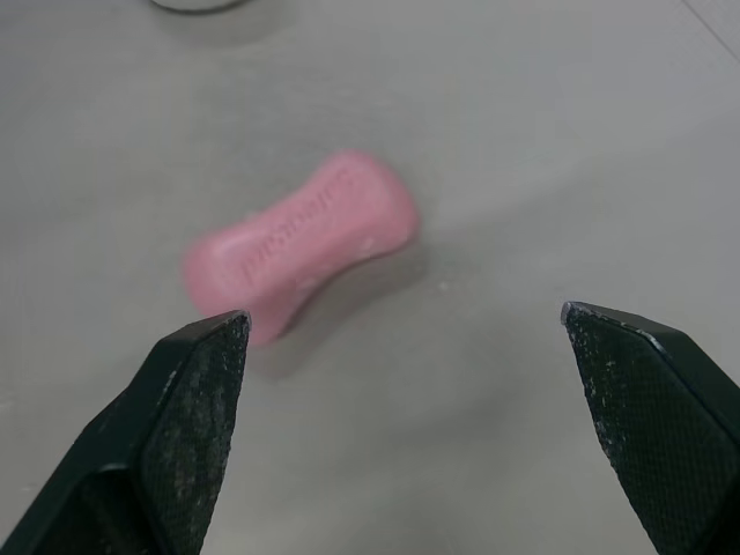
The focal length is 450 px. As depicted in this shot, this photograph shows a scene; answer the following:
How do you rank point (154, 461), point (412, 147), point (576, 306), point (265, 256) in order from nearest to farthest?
point (154, 461) < point (576, 306) < point (265, 256) < point (412, 147)

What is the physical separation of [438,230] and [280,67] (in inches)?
4.43

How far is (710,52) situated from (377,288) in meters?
0.211

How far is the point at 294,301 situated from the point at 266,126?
0.089 meters

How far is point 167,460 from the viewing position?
0.060 metres

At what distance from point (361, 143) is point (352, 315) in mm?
79

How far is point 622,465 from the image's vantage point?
0.079 metres

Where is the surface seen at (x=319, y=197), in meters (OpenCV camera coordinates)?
(-0.020, -0.031, 0.169)

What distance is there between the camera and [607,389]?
0.084m

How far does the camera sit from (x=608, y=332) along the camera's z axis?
8.3cm

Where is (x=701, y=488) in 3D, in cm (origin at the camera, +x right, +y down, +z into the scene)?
(4.4, 2.8, 6.0)

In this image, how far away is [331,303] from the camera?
170 mm

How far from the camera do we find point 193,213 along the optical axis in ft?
0.606

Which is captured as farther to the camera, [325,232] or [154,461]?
[325,232]

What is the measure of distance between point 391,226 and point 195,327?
0.329 ft

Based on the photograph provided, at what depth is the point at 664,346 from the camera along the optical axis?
7.0 centimetres

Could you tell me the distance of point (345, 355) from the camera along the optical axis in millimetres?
161

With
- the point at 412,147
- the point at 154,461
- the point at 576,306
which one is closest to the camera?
the point at 154,461

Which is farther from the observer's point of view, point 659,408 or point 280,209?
point 280,209

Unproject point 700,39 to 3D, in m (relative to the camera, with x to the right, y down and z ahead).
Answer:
(0.166, -0.122, 0.228)

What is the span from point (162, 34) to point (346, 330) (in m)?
0.178

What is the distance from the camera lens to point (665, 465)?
6.7 centimetres
